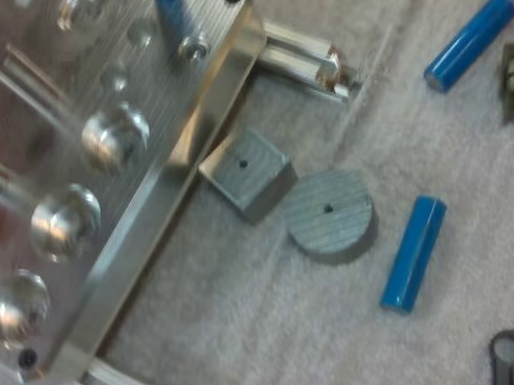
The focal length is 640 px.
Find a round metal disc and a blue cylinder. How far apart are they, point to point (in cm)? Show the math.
Round metal disc: pixel (330, 213), depth ≈ 35.2 cm
Blue cylinder: pixel (484, 26), depth ≈ 38.0 cm
Offset in the image plane ≈ 14.5 cm
Depth offset = 38.0 - 35.2 = 2.8 cm
Straight-line distance = sqrt(offset in the image plane^2 + depth offset^2) = sqrt(14.5^2 + 2.8^2) = 14.8 cm
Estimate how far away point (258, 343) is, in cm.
36.7
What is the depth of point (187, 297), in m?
0.38
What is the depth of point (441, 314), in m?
0.35
